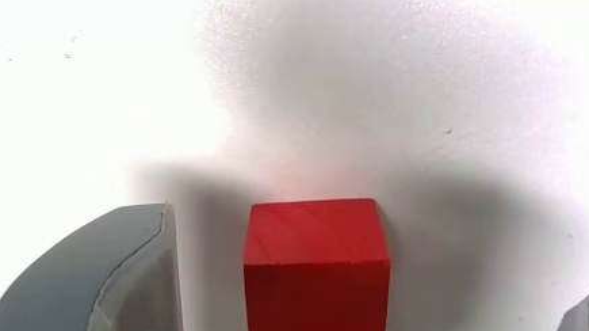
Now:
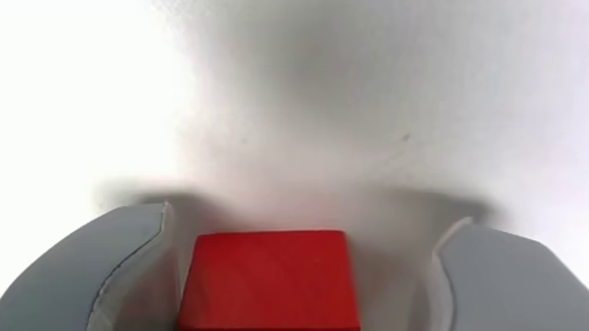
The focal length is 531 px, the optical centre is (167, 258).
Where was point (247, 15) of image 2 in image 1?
[322, 36]
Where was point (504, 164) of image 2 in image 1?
[521, 153]
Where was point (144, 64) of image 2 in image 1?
[238, 73]
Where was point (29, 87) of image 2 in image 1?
[143, 90]
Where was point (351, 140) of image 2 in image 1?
[399, 133]
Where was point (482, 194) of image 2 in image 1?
[503, 178]
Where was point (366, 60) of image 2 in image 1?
[413, 71]
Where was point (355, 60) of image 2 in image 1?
[405, 70]
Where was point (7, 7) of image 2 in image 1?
[134, 28]
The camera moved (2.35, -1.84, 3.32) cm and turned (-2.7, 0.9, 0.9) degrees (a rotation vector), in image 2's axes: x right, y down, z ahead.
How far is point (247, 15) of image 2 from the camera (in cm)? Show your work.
In image 1: (322, 36)
Lens distortion: small
With the camera's turn undone = (322, 36) rotated by (2.7, -0.9, -0.9) degrees = (312, 5)
Shift in x = 312 - 247 = 65 px
Pixels from centre = 312 - 167 = 145 px
Depth = (focal length * move right - pixels from centre * move ahead) / shift = (531 * 2.35 - 145 * 3.32) / 65 = (1247.85 - 481.4) / 65 = 766.45 / 65 = 11.8 cm
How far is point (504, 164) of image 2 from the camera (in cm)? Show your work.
In image 1: (521, 153)
Lens distortion: small
With the camera's turn undone = (521, 153) rotated by (2.7, -0.9, -0.9) degrees = (511, 122)
Shift in y = 122 - 164 = -42 px
Pixels from centre = 122 - 258 = -136 px
Depth = (focal length * move down - pixels from centre * move ahead) / shift = (531 * (-1.84) - (-136) * 3.32) / (-42) = (-977.04 - (-451.52)) / (-42) = -525.52 / (-42) = 12.5 cm
